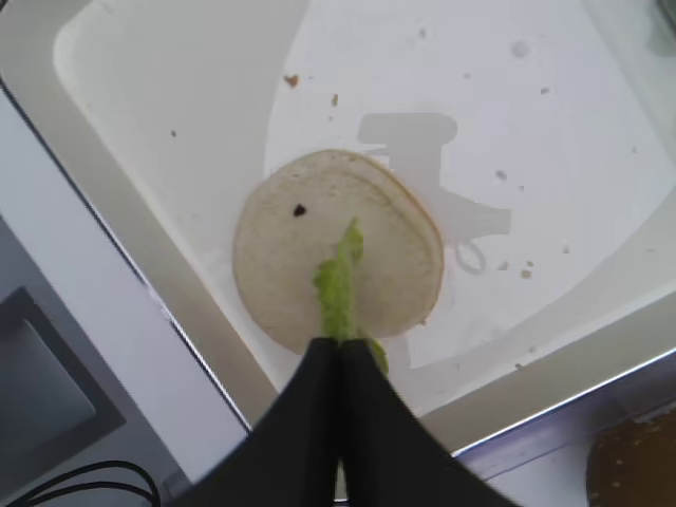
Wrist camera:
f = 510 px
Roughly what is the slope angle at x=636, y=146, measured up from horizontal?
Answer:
2°.
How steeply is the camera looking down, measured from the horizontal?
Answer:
73°.
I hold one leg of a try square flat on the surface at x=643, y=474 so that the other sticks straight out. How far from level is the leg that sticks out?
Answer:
11°.
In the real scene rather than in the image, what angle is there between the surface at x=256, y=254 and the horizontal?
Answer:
2°.
